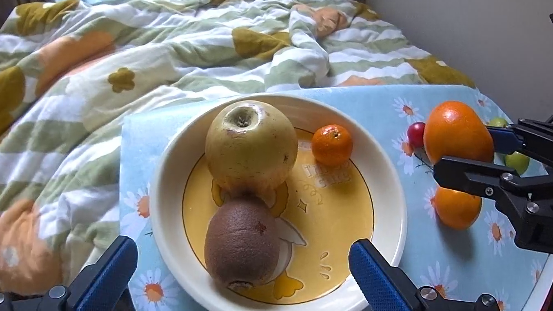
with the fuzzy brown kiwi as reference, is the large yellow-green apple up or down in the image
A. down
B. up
B
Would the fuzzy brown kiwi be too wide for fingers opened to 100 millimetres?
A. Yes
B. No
B
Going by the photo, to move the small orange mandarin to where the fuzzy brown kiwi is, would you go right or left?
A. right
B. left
B
